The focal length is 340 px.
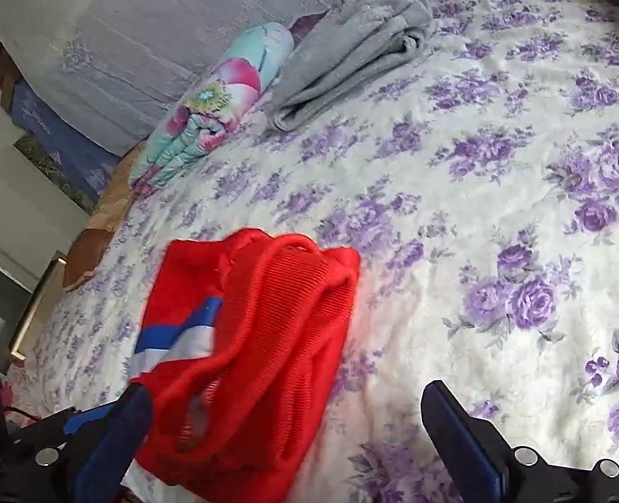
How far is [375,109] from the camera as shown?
0.315m

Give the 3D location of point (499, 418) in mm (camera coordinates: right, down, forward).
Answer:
(71, 58, 100)

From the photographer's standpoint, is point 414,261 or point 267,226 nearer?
point 414,261

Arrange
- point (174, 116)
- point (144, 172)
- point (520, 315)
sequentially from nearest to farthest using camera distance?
point (520, 315)
point (174, 116)
point (144, 172)

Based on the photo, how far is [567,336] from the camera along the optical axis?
101 millimetres

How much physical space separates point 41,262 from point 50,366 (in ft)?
4.091

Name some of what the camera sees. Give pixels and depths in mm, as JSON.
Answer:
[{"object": "pants", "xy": [263, 366], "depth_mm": 133}]

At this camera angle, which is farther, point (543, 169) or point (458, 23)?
point (458, 23)

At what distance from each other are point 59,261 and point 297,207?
1751 millimetres

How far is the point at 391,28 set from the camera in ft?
1.063

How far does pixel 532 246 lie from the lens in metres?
0.132

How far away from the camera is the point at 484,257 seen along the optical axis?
0.479 ft

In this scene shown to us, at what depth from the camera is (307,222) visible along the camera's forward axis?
0.878ft

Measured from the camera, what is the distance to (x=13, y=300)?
4.348 feet

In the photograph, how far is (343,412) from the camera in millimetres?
141

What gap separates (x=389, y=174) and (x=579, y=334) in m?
0.166

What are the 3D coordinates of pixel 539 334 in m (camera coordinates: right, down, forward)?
(0.090, 0.029, 0.109)

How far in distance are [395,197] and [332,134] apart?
0.160 metres
